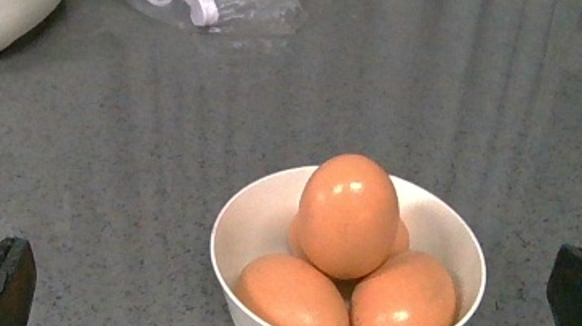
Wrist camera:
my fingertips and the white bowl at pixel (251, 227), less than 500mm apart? Yes
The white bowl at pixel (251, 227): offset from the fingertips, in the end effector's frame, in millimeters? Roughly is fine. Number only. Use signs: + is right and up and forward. (2, -133, 170)
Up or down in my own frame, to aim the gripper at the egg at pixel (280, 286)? down
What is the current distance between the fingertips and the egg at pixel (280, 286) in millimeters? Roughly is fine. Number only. 173
